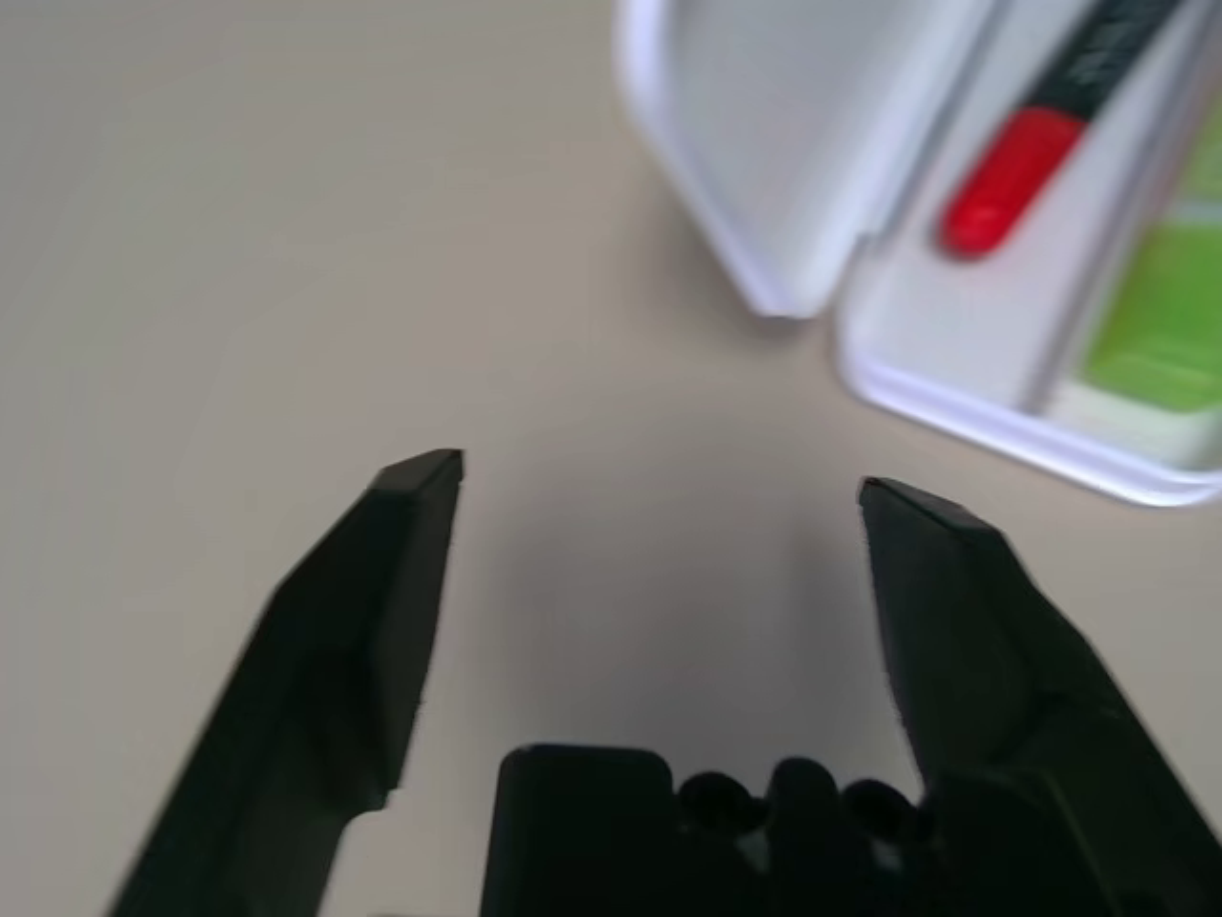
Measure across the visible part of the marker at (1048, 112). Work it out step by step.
Physical size ~ 1.5 cm
Edge pixels: (1027, 97), (1081, 137)
Apparent size = sqrt((1081 - 1027)**2 + (137 - 97)**2) = 67 px
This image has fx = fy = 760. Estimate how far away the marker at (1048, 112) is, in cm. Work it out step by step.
Depth = focal length * physical size / apparent size = 760 * 1.5 / 67 = 17.0 cm
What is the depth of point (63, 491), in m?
0.247
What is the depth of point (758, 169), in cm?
14.7
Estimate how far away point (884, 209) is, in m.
0.178
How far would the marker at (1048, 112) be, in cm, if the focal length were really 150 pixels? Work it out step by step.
Depth = focal length * physical size / apparent size = 150 * 1.5 / 67 = 3.4 cm
